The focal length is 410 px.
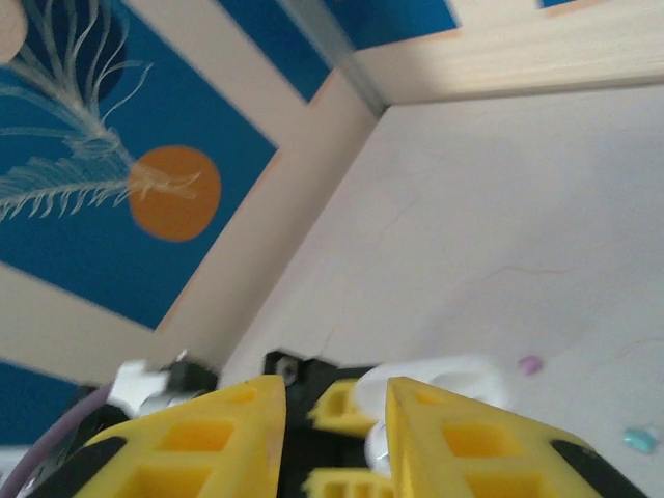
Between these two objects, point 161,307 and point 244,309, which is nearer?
point 161,307

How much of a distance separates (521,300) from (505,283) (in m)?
0.03

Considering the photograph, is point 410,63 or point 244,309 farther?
point 244,309

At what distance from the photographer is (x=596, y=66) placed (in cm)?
56.5

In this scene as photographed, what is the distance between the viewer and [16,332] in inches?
23.48

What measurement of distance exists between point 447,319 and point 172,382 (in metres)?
0.43

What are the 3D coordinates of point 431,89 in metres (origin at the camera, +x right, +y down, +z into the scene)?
(0.198, -0.312, 0.794)

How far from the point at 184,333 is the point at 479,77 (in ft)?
2.30

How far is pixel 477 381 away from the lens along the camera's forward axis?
0.14 m

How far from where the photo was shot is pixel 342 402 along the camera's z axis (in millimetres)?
180

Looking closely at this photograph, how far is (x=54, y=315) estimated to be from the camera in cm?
62.2

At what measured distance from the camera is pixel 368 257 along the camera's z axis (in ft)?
2.21

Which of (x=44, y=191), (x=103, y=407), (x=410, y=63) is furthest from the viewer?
(x=410, y=63)

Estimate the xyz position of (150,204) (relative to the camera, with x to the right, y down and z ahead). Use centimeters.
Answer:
(-29.8, -7.3, 67.6)

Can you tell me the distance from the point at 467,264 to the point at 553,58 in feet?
1.09

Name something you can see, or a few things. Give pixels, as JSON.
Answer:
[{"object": "white case", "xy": [437, 379]}]

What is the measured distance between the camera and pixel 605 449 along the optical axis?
0.36m

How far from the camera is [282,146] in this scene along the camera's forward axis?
0.81 meters
